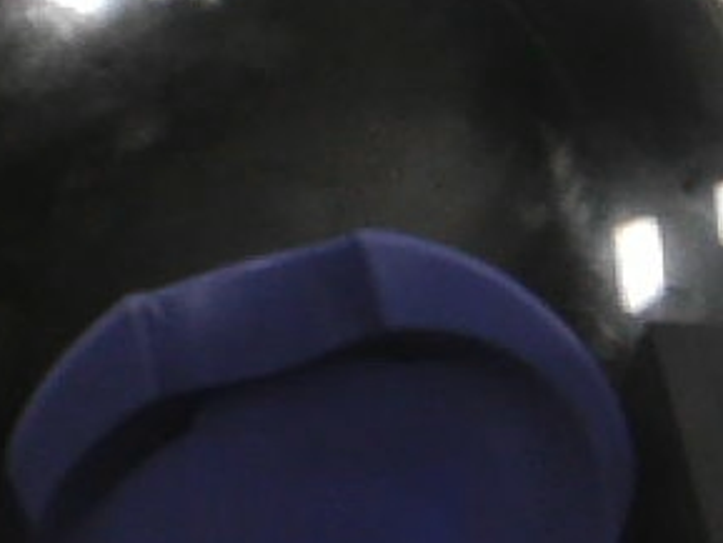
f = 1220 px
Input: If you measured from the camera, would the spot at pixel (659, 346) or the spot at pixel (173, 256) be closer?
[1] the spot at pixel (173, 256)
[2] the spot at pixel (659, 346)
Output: 2
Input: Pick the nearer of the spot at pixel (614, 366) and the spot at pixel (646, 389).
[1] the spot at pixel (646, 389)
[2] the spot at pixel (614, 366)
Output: 1
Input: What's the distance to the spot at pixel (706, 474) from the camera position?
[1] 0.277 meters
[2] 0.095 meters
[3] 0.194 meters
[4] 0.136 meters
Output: 2
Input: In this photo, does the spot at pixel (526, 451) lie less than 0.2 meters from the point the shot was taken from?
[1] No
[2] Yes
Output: 2
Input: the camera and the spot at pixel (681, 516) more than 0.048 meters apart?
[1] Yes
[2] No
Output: 1
